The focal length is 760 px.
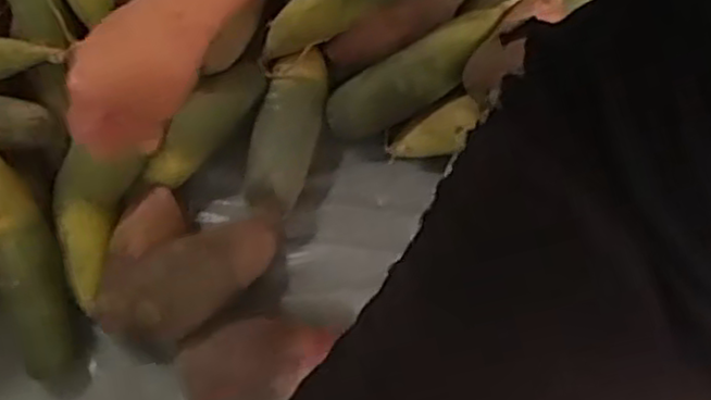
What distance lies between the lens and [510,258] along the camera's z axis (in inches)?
13.59

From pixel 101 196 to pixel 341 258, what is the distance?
229 millimetres

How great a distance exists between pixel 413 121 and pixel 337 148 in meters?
0.081

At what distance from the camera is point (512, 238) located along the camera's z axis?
0.350 meters

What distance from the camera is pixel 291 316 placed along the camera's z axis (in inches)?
27.55

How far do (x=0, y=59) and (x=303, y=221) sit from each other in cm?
31.8

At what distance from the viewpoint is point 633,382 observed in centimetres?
31.7

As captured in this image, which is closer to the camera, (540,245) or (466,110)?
(540,245)

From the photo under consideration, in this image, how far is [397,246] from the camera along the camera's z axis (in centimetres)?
73.8

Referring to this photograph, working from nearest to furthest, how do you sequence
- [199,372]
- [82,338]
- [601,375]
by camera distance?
[601,375]
[199,372]
[82,338]

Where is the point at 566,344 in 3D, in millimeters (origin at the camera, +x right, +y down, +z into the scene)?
(90, 62, 324)

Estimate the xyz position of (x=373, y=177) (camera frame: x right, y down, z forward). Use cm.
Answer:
(1.8, -2.2, 75.5)

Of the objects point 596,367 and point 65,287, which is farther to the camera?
point 65,287

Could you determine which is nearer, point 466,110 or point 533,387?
point 533,387

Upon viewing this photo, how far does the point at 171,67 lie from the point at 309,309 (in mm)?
340

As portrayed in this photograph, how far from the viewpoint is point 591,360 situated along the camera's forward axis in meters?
0.321

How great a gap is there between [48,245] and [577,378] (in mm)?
506

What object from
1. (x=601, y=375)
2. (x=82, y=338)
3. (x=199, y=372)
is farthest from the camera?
(x=82, y=338)

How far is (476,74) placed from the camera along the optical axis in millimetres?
706

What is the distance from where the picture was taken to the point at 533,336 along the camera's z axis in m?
0.326

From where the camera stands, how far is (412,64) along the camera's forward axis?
27.85 inches

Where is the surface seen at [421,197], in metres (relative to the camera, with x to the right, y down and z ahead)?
(0.066, -0.003, 0.754)

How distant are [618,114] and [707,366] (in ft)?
0.405
